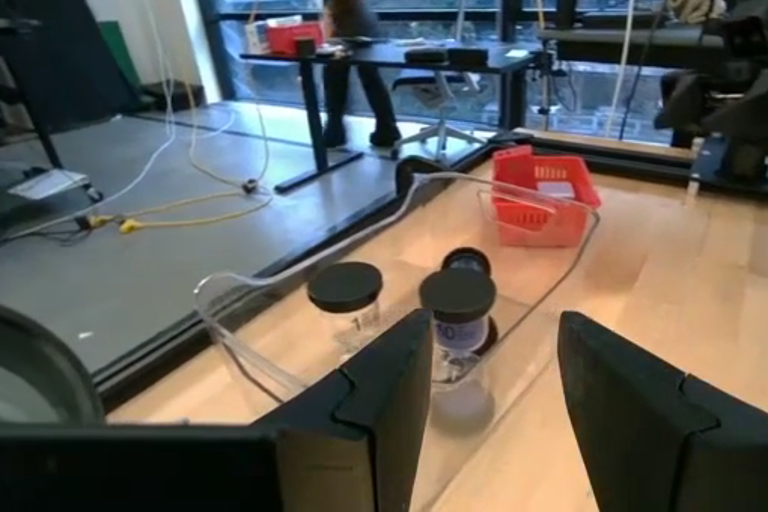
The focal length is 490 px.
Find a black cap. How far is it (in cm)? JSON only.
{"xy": [345, 286], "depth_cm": 29.7}
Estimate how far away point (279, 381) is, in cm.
37.0
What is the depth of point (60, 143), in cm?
391.3
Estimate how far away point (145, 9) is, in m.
4.292
